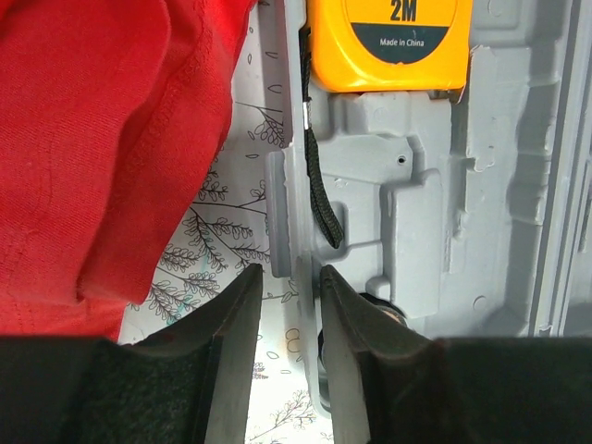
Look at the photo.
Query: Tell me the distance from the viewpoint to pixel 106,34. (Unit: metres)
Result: 0.101
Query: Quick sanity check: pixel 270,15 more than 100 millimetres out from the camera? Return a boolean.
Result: True
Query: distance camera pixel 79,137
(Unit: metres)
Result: 0.087
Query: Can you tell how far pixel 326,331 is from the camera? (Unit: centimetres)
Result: 11.8
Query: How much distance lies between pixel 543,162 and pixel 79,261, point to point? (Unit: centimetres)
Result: 18.4
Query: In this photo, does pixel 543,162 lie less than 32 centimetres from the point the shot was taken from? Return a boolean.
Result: True
